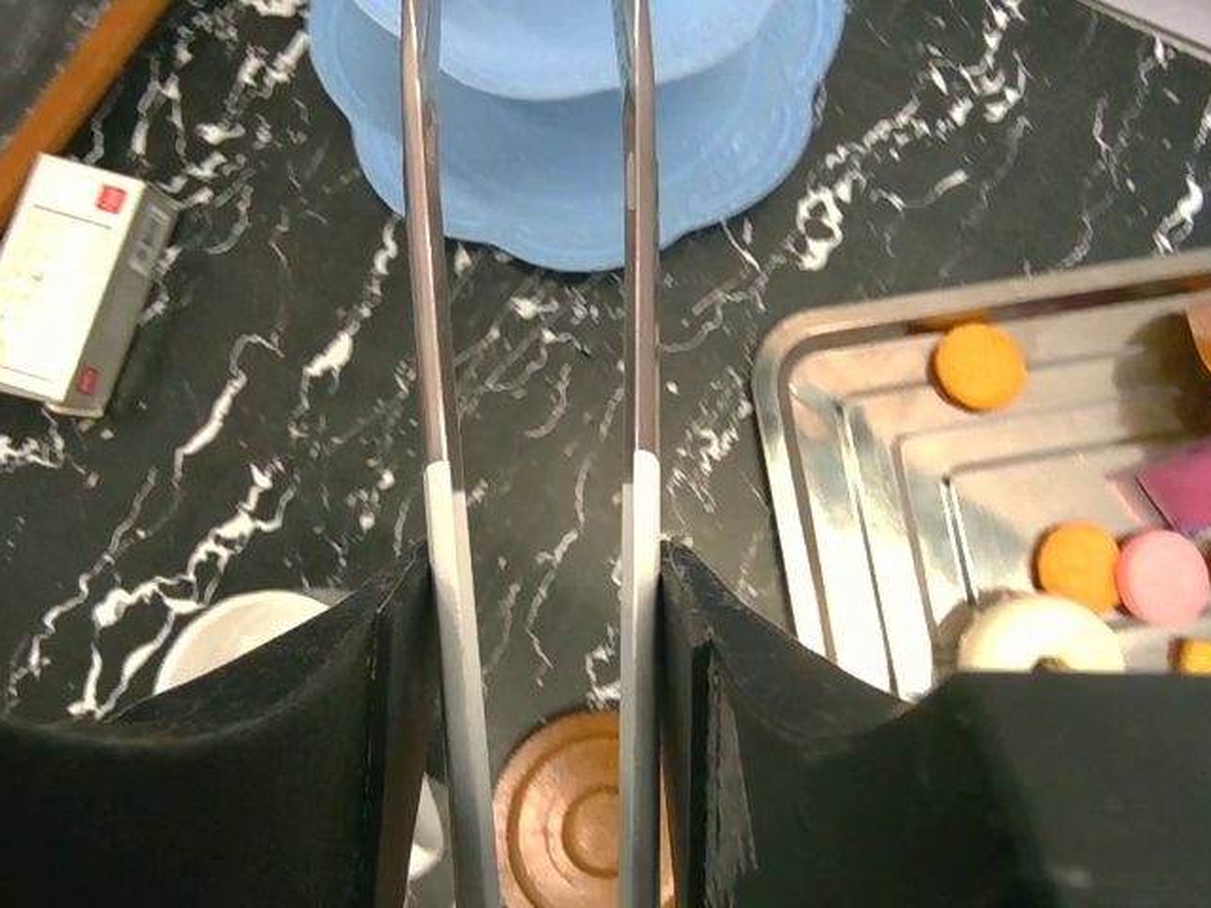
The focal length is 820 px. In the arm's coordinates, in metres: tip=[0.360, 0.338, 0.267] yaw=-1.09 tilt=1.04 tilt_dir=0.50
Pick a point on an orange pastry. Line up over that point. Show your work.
Orange pastry: pixel (981, 369)
Where the gripper would land: (591, 584)
Error right in the image ~ 0.190 m
Error up in the image ~ 0.100 m
Image right, in the arm's axes = (cos(yaw), sin(yaw)) = (cos(-1.09), sin(-1.09)) = (0.462, -0.887)
Image up, in the arm's axes = (-sin(yaw), cos(yaw)) = (0.887, 0.462)
Move = error right * image right + error up * image up = 0.190 * (0.462, -0.887) + 0.100 * (0.887, 0.462) = (0.176, -0.122) m
Goal = tip + move = (0.360, 0.338) + (0.176, -0.122) = (0.536, 0.216) m
Distance to move = sqrt(0.176**2 + (-0.122)**2) = 0.214 m
Lined up before moving (within 0.02 m)? 0.214 >= 0.02, so no
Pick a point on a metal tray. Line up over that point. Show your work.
Metal tray: pixel (920, 487)
Where the gripper would land: (591, 584)
Error right in the image ~ 0.160 m
Error up in the image ~ 0.044 m
Image right, in the arm's axes = (cos(yaw), sin(yaw)) = (cos(-1.09), sin(-1.09)) = (0.462, -0.887)
Image up, in the arm's axes = (-sin(yaw), cos(yaw)) = (0.887, 0.462)
Move = error right * image right + error up * image up = 0.160 * (0.462, -0.887) + 0.044 * (0.887, 0.462) = (0.113, -0.122) m
Goal = tip + move = (0.360, 0.338) + (0.113, -0.122) = (0.473, 0.216) m
Distance to move = sqrt(0.113**2 + (-0.122)**2) = 0.166 m
Lined up before moving (within 0.02 m)? 0.166 >= 0.02, so no
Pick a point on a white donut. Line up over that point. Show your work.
White donut: pixel (1037, 628)
Where the gripper would land: (591, 584)
Error right in the image ~ 0.197 m
Error up in the image ~ -0.023 m
Image right, in the arm's axes = (cos(yaw), sin(yaw)) = (cos(-1.09), sin(-1.09)) = (0.462, -0.887)
Image up, in the arm's axes = (-sin(yaw), cos(yaw)) = (0.887, 0.462)
Move = error right * image right + error up * image up = 0.197 * (0.462, -0.887) + (-0.023) * (0.887, 0.462) = (0.071, -0.185) m
Goal = tip + move = (0.360, 0.338) + (0.071, -0.185) = (0.431, 0.153) m
Distance to move = sqrt(0.071**2 + (-0.185)**2) = 0.198 m
Lined up before moving (within 0.02 m)? 0.198 >= 0.02, so no
